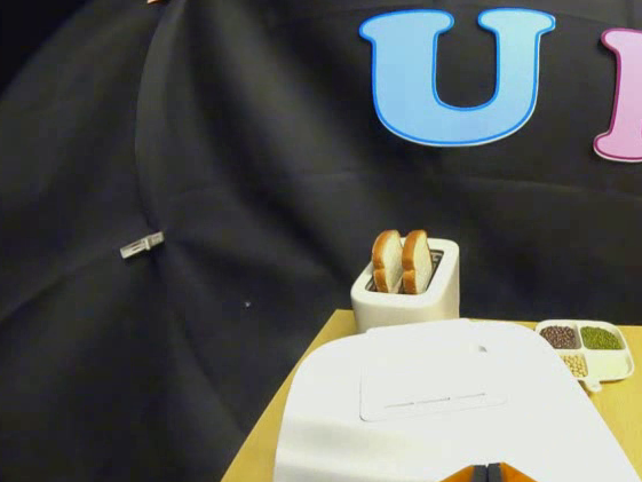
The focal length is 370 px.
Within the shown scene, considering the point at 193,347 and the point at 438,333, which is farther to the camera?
the point at 193,347

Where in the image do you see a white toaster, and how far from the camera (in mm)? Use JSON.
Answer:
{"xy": [405, 305], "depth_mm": 429}

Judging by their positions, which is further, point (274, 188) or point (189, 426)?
point (189, 426)

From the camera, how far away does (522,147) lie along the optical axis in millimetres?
519

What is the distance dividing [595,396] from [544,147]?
456mm

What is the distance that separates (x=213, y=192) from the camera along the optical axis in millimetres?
746

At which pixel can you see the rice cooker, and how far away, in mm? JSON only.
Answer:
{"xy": [444, 418], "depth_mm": 202}

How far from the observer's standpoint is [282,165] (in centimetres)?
68.3

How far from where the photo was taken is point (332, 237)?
0.696m

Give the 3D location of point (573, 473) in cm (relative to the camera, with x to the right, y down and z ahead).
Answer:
(12.3, 14.3, 12.2)

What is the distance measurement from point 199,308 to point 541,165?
2.534ft

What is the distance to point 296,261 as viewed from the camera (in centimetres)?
74.7

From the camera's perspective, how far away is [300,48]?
24.56 inches

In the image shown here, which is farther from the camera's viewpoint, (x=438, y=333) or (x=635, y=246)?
(x=635, y=246)

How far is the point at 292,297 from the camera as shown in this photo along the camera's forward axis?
30.28 inches

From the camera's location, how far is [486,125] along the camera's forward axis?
1.745 feet

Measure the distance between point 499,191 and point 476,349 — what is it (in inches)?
15.24

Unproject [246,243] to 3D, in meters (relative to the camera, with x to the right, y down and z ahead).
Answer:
(-0.157, 0.001, 0.758)

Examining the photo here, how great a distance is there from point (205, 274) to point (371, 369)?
61.6 centimetres
